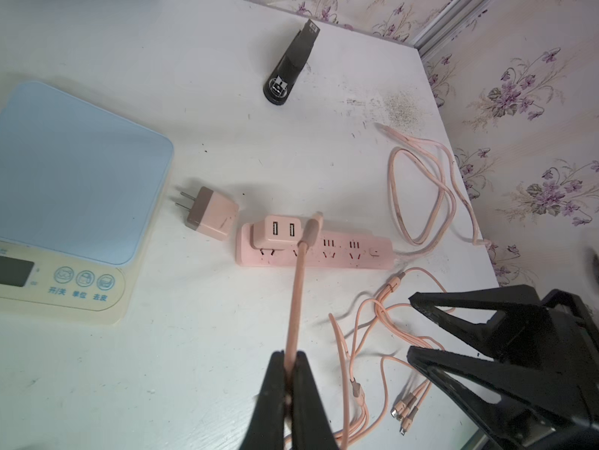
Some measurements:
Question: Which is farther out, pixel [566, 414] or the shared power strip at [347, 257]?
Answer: the shared power strip at [347, 257]

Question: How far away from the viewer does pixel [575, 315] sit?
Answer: around 17.9 cm

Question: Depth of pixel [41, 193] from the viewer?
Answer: around 19.2 cm

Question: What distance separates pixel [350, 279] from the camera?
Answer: around 36.3 cm

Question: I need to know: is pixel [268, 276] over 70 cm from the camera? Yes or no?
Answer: no

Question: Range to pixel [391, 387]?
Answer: around 35.8 cm

